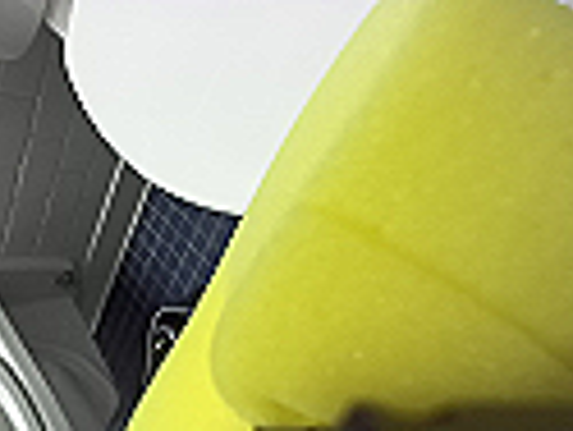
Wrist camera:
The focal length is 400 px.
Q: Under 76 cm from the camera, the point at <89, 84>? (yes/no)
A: Yes
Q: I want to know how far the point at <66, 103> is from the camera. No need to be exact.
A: 79 cm
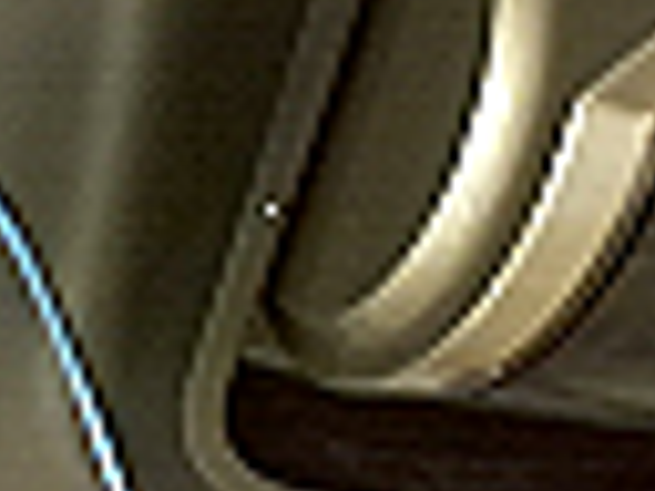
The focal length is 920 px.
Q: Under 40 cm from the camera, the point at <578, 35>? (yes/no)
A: Yes
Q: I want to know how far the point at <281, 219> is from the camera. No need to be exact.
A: 21 cm
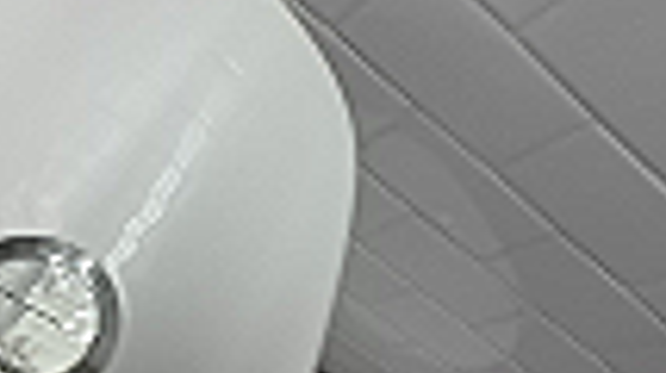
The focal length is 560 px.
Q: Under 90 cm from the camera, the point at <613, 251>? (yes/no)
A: Yes
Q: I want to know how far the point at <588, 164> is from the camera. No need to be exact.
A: 37 cm
